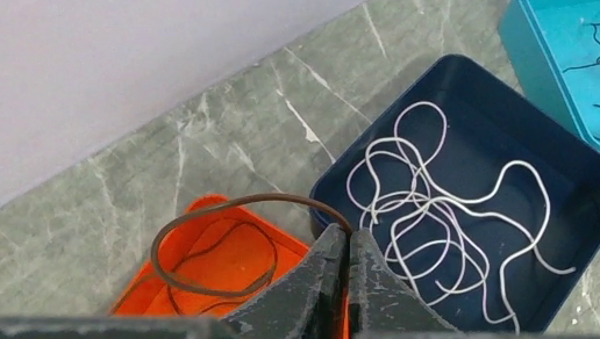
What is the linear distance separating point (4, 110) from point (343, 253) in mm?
324

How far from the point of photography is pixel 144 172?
0.430 meters

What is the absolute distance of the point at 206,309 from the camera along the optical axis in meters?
0.376

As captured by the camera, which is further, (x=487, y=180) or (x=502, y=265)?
(x=487, y=180)

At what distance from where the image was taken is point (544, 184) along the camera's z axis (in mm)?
402

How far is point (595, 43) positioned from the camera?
0.458 m

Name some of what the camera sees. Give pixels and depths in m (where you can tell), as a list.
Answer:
- brownish-red cable (155,251)
- white cable (426,210)
- orange tray (215,251): 0.397 m

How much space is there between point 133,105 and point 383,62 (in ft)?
0.718

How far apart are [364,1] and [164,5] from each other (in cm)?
20.7

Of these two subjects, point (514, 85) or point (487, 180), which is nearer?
point (487, 180)

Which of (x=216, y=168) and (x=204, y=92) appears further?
(x=204, y=92)

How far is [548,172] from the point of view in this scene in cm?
40.6

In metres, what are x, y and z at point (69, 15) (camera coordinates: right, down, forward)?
(-0.141, -0.095, 0.334)

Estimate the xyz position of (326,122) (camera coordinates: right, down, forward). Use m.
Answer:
(0.024, -0.041, 0.441)

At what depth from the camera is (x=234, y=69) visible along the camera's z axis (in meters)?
0.464

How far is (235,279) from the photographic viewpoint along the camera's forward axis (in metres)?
0.387

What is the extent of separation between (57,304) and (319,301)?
35.9 centimetres

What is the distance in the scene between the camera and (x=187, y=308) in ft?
1.248
